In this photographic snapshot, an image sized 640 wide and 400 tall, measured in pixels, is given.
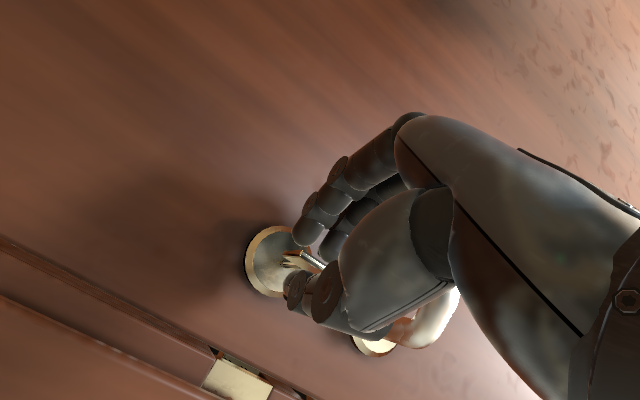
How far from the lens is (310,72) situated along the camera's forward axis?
0.256 m

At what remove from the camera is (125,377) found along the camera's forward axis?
0.551 feet

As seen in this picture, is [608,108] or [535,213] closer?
[535,213]

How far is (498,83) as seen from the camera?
357 mm

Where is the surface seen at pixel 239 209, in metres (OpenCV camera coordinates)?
(-0.052, 0.006, 0.217)

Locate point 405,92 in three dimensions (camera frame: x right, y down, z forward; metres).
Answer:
(0.075, -0.095, 0.296)

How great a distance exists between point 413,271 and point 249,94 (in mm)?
187

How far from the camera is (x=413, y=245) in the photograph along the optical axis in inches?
3.43

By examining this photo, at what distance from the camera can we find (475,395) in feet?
0.918

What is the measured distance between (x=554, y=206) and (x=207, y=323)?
0.621 feet

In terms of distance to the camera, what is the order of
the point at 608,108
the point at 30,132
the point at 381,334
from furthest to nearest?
the point at 608,108 > the point at 30,132 > the point at 381,334

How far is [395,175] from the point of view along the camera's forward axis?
164mm

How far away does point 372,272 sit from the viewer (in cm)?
9.3

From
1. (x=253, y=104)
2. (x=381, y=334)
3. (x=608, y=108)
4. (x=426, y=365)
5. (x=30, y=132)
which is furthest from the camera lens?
(x=608, y=108)

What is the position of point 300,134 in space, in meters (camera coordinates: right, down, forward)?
(-0.014, -0.048, 0.245)

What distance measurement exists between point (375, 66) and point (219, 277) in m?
0.209

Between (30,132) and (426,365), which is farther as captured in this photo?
(426,365)

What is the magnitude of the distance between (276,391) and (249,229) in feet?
0.336

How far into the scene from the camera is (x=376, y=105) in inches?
11.01

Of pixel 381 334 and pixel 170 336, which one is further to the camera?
pixel 170 336

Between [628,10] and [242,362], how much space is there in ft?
2.435

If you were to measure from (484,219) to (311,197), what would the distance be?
122 mm

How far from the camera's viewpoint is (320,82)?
0.850 feet
